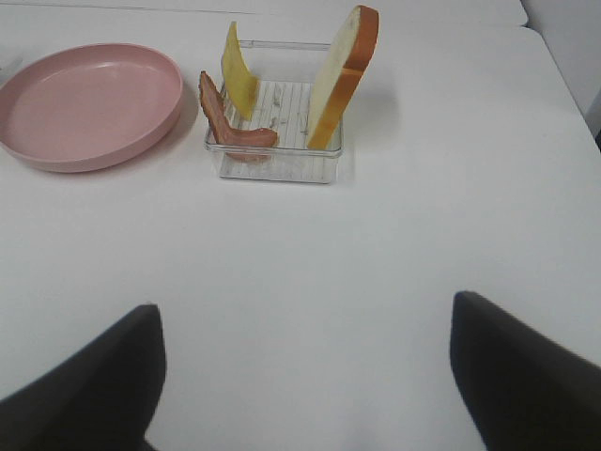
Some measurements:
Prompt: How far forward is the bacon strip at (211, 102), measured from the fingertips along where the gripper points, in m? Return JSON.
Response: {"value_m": 0.361}

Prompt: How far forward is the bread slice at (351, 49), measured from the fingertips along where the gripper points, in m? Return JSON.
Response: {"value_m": 0.344}

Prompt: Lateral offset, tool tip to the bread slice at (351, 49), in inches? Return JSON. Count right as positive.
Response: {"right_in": 2.1}

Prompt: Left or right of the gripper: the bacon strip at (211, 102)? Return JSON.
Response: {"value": "left"}

